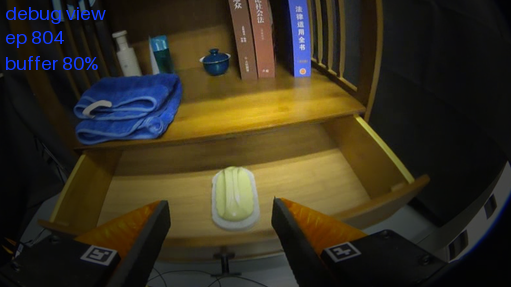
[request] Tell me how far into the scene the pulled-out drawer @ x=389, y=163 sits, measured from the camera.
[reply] I'd say 10.7 inches.
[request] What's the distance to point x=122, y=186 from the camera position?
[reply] It's about 14.3 inches away.
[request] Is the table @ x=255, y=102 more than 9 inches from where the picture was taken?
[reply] Yes
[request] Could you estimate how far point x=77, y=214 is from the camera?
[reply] Point x=77, y=214 sits about 9.5 inches away.
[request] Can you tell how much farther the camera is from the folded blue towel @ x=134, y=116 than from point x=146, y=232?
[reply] It's 7.8 inches deeper.
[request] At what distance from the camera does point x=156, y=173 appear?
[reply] The depth is 15.6 inches.
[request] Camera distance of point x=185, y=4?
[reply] Close to 16.4 inches.
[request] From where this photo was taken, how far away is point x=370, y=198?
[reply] 12.8 inches.
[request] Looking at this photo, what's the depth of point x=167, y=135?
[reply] It's about 12.5 inches away.
